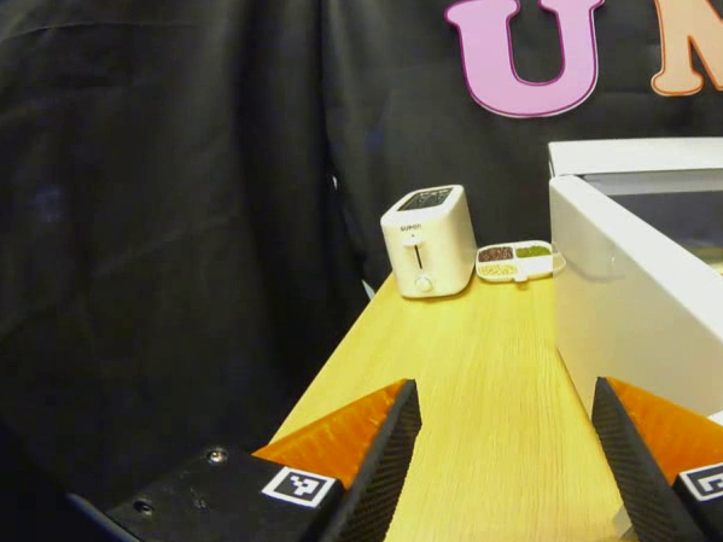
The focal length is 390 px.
Of pixel 519,120 and the wooden table located at 476,454, the shallower in depth is the wooden table located at 476,454.
Relative to the camera, pixel 344,292 is deeper than the small divided dish located at 517,261 by 24.8 cm.
The Euclidean distance from the white toaster located at 427,242 to the wooden table located at 476,454 measures 37.6 cm.
The direct distance between the small divided dish located at 517,261 and pixel 344,292 works out to 41.9 cm.
The picture puts the white toaster located at 427,242 at a depth of 60.5 cm.
Between pixel 365,354 and pixel 447,118, the one lying at greater depth is pixel 447,118.
